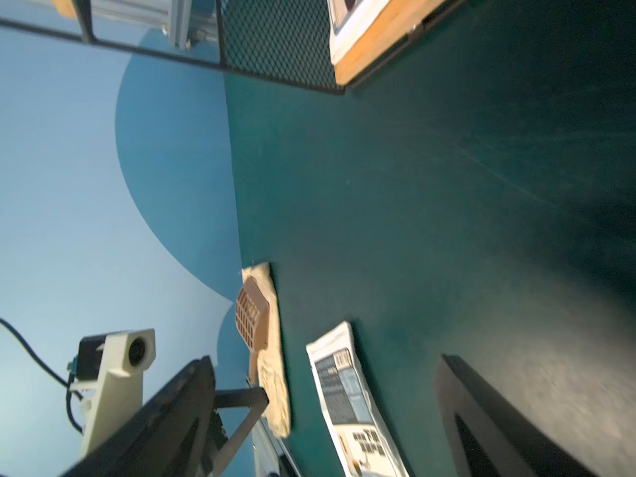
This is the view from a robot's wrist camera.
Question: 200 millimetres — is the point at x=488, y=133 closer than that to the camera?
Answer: yep

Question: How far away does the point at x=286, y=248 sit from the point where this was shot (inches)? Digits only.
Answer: 13.5

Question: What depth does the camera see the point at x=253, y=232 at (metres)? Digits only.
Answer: 0.464

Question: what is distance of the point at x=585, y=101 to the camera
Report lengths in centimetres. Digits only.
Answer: 9.6

